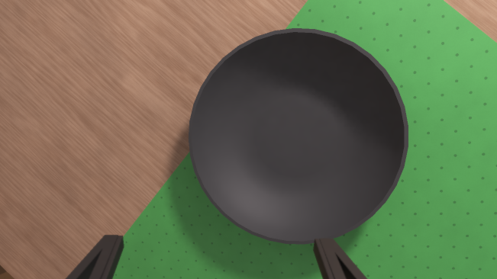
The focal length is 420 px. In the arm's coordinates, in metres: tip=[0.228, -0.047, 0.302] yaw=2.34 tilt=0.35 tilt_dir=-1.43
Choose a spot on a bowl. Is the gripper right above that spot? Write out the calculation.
Bowl: at (298, 136)
Where the gripper would land: (302, 136)
Error right in the picture: about -0.003 m
Error up in the picture: about 0.000 m
Picture right, in the arm's axes = (cos(yaw), sin(yaw)) = (cos(2.34), sin(2.34)) = (-0.696, 0.718)
Picture up, in the arm's axes = (-sin(yaw), cos(yaw)) = (-0.718, -0.696)
Move = error right * picture right + error up * picture up = -0.003 * (-0.696, 0.718) + 0.000 * (-0.718, -0.696) = (0.002, -0.002) m
New position = tip + move = (0.228, -0.047) + (0.002, -0.002) = (0.230, -0.049) m
Distance to move = sqrt(0.002^2 + (-0.002)^2) = 0.003 m
Lined up (within 0.02 m)? 0.003 < 0.02, so yes
